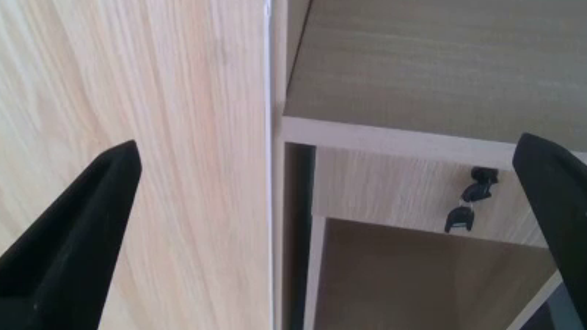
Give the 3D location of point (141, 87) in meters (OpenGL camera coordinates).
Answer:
(-0.121, 0.062, -0.381)

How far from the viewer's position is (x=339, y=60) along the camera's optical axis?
0.437 m

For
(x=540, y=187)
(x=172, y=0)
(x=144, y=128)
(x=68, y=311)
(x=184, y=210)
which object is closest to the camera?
(x=68, y=311)

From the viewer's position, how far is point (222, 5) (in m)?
0.321

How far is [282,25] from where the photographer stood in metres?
0.345

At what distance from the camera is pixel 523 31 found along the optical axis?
0.478 m

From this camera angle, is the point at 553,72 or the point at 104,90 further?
the point at 553,72

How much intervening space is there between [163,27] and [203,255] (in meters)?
0.300

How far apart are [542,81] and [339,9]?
0.202 metres

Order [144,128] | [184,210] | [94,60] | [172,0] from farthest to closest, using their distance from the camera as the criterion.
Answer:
[184,210] > [144,128] > [94,60] > [172,0]

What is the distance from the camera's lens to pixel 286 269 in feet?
1.991

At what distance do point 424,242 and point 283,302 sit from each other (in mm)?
420

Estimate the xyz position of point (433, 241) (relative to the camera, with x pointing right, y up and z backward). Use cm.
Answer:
(28.3, -15.6, -97.5)

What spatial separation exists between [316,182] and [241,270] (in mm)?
180

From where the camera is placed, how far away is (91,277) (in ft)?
0.318

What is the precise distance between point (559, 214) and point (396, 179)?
0.330 meters

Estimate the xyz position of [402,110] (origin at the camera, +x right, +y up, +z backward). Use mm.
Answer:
(89, 44, -395)

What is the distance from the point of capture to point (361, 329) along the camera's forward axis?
0.860 meters

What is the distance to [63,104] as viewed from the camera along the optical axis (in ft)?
1.329

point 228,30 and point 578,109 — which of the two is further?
point 578,109

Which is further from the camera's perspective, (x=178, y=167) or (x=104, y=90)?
(x=178, y=167)

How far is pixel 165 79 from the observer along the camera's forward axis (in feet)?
1.221

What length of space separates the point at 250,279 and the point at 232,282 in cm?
2.7
